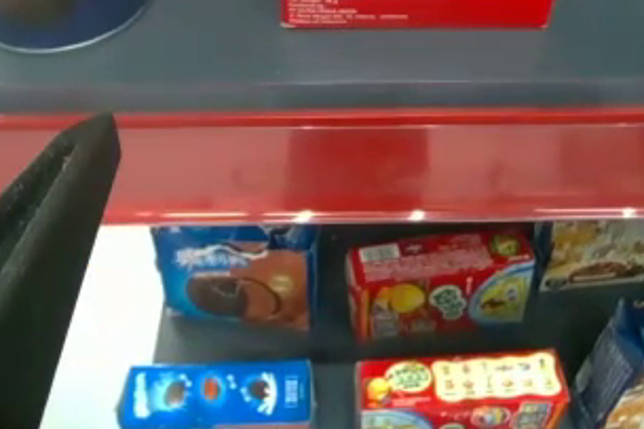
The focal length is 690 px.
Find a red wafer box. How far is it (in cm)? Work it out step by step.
Location: (465, 400)
Edge pixels: (360, 409), (566, 396)
Size in pixels = sqrt((566 - 360)^2 + (409 - 396)^2) = 206 px
Actual size: about 15.1 cm
Depth = focal length * actual size / size in pixels = 690 * 15.1 / 206 = 50.6 cm
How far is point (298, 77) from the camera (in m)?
0.243
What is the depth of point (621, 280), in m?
0.653
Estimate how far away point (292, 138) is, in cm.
23.7
